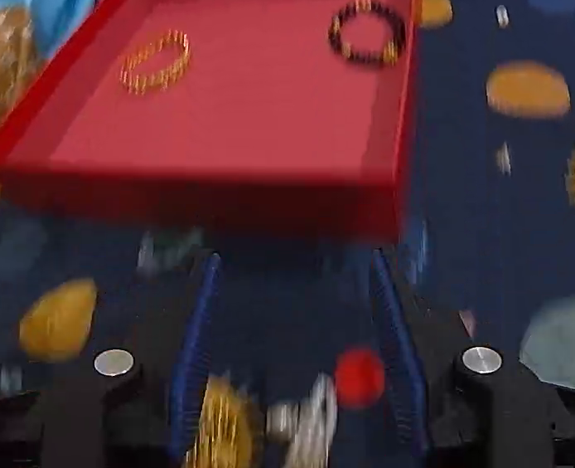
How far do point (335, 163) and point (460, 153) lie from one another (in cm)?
6.5

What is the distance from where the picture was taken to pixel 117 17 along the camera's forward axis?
370mm

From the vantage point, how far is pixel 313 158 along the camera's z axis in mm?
270

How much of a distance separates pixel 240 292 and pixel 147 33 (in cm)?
26.3

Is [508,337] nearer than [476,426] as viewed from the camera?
No

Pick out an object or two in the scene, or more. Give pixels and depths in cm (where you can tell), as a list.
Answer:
- gold bracelet (156, 62)
- red tray (210, 199): 22.8 cm
- dark bead bracelet (367, 33)

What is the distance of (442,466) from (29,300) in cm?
24.7

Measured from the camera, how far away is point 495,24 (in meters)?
0.303

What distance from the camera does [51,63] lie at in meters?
0.311

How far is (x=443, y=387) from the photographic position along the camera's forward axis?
7.8 cm

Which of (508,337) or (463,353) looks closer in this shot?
(463,353)

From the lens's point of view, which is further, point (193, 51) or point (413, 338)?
point (193, 51)

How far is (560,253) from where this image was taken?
0.203 metres

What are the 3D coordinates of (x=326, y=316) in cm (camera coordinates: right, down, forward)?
(1.6, 3.5, 21.6)

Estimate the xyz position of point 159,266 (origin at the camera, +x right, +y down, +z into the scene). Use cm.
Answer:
(-6.4, 1.8, 25.2)

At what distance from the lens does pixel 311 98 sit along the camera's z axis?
11.73 inches

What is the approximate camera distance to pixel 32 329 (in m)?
0.244

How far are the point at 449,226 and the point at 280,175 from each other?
8.2cm
